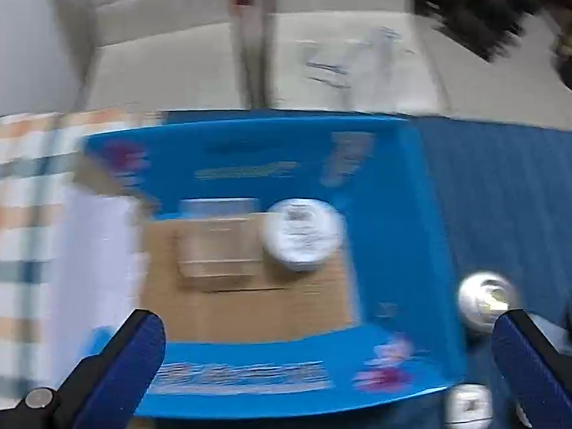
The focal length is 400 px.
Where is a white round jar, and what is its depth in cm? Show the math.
Position in the image: (303, 234)
Edge pixels: (262, 235), (344, 235)
Apparent size = 344 - 262 = 82 px
Physical size ≈ 8.1 cm
Depth = focal length · physical size / apparent size = 400 · 8.1 / 82 = 39.5 cm
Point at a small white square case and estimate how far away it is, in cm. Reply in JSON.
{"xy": [466, 401], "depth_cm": 36.3}
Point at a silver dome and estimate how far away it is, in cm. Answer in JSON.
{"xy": [485, 297], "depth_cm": 38.1}
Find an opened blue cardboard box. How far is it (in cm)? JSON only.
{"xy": [390, 221], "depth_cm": 38.0}
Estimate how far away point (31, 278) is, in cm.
38.5
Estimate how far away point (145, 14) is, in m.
0.932
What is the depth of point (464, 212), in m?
0.474
